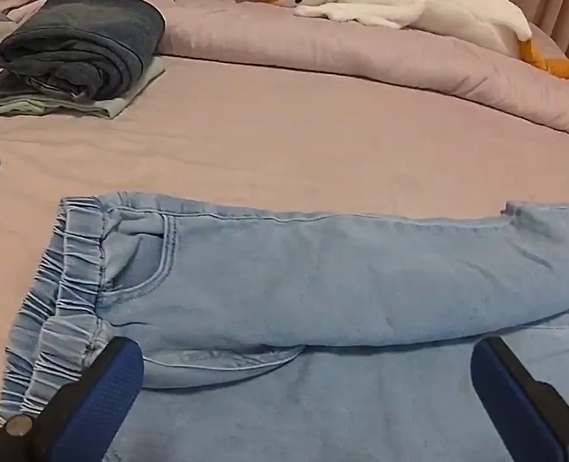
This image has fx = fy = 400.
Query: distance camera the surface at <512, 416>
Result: about 3.1 inches
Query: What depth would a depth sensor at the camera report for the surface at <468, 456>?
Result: about 8.3 inches
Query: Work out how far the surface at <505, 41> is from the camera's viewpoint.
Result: about 29.3 inches
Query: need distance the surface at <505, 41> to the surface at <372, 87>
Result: about 16.6 inches
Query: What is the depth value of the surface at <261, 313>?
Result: about 10.0 inches
